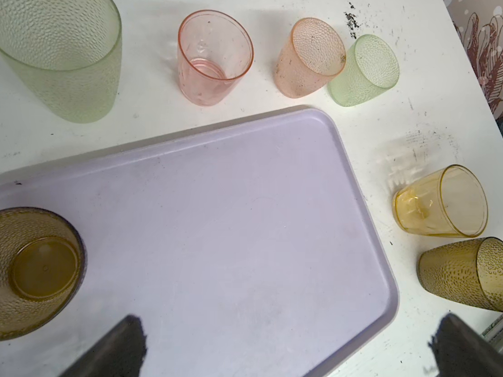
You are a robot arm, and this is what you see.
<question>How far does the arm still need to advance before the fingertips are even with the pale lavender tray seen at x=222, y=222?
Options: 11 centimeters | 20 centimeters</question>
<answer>20 centimeters</answer>
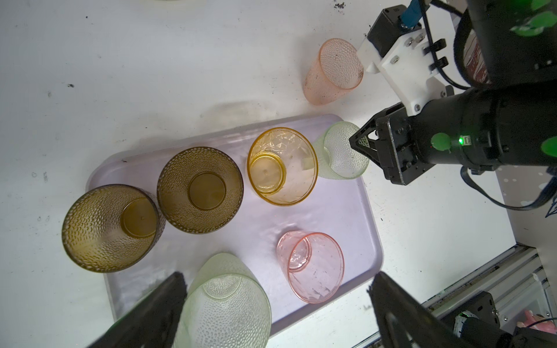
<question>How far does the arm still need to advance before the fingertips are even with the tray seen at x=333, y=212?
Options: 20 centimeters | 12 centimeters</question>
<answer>20 centimeters</answer>
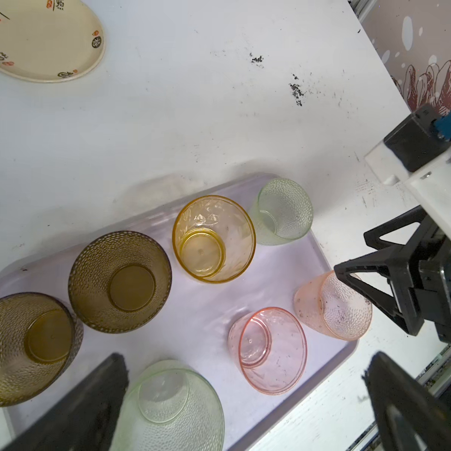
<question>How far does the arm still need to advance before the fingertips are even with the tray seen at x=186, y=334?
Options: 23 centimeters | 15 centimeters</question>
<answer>15 centimeters</answer>
